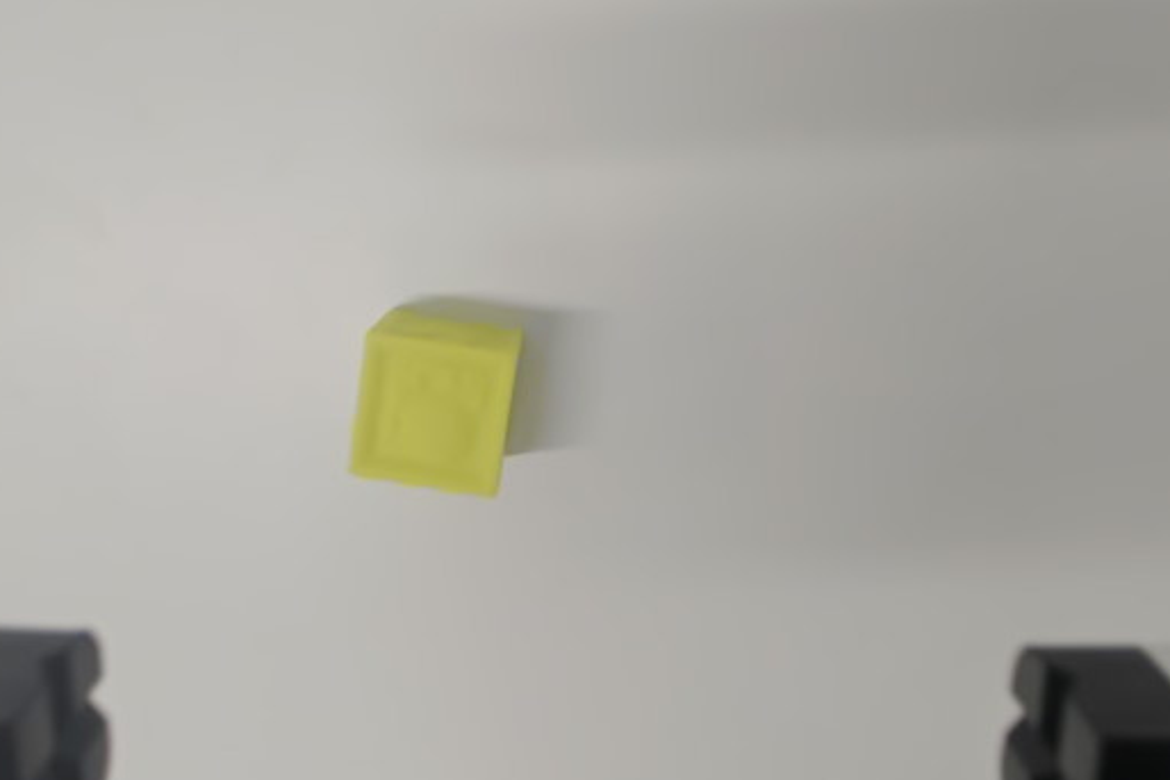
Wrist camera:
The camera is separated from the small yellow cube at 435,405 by 414 millimeters.
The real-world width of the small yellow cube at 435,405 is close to 54 millimeters.
